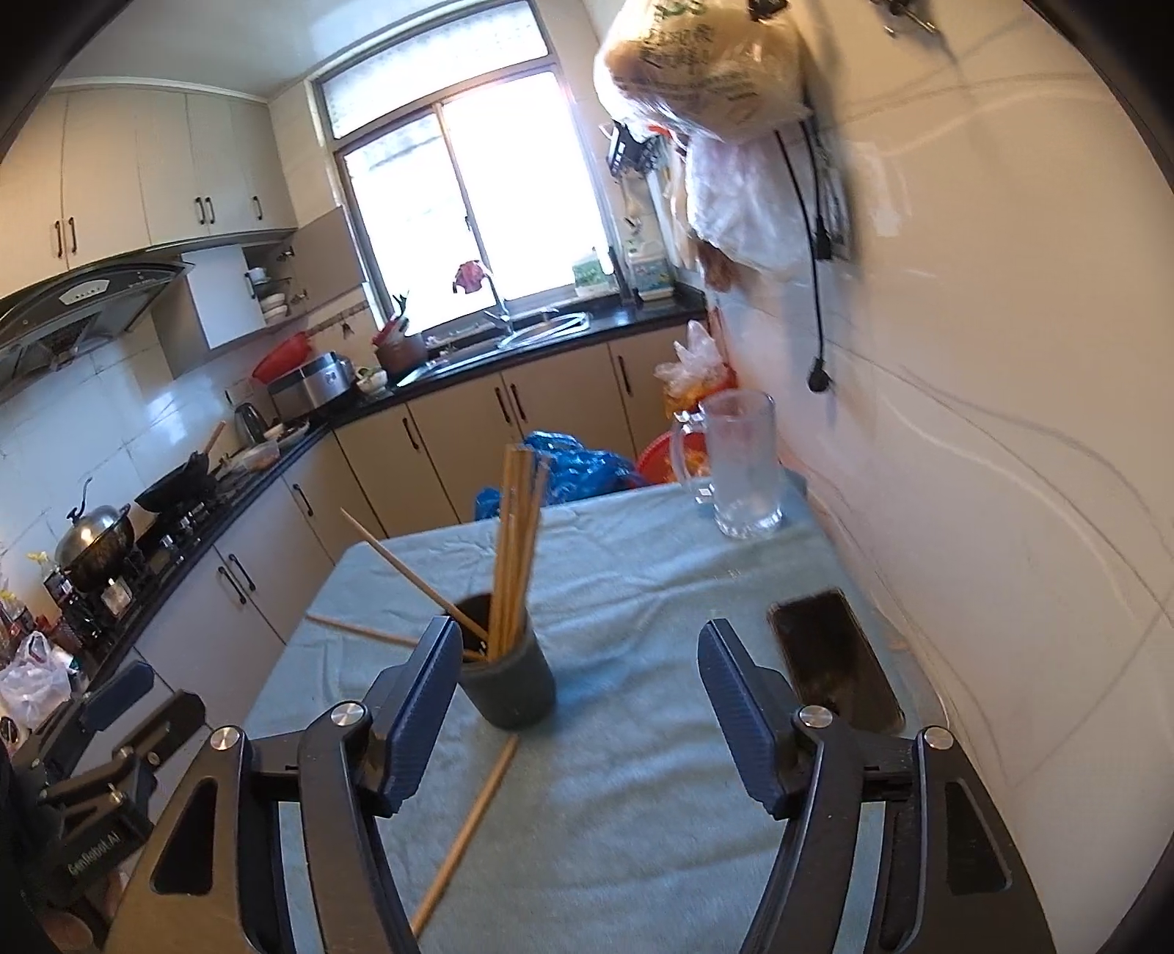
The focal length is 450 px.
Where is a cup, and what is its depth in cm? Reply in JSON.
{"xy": [743, 485], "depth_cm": 46.5}
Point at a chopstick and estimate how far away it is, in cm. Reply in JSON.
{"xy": [478, 809], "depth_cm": 29.0}
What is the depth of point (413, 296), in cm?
185.8
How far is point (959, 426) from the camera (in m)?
0.309
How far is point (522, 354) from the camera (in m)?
1.410
